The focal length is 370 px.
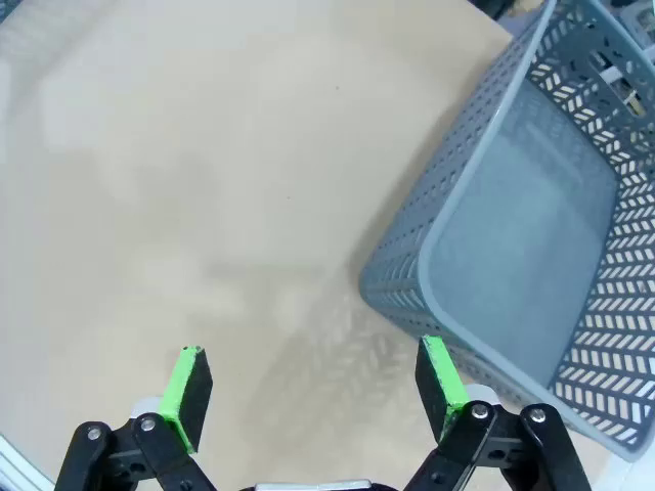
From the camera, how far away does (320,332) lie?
248 mm

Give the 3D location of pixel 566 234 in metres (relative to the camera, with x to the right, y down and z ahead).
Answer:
(0.221, -0.018, 0.297)

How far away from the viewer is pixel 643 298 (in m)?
0.229

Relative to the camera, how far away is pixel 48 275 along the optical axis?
0.704 ft

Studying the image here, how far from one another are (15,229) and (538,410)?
1.077ft

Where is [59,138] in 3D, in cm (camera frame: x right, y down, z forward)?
(-20.8, -9.0, 22.5)

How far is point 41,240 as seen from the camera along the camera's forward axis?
0.707 ft

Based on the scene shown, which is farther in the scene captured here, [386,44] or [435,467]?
[386,44]

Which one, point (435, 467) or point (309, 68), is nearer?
point (435, 467)

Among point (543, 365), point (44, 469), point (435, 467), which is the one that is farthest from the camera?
point (543, 365)

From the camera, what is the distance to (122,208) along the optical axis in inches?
9.09

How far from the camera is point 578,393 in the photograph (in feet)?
0.790

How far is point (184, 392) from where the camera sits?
0.099 metres

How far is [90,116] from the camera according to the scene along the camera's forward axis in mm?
232

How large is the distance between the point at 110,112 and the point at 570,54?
0.396m

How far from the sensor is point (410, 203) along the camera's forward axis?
0.775ft

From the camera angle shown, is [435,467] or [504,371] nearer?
[435,467]

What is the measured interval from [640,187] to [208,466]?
1.549ft

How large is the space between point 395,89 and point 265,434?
0.280 m

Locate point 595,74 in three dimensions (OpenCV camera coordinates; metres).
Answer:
(0.247, -0.167, 0.251)

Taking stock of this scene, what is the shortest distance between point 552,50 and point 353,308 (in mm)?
296

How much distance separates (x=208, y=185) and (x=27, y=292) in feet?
0.533

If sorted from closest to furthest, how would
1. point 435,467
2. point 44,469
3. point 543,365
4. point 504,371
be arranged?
1. point 435,467
2. point 504,371
3. point 44,469
4. point 543,365
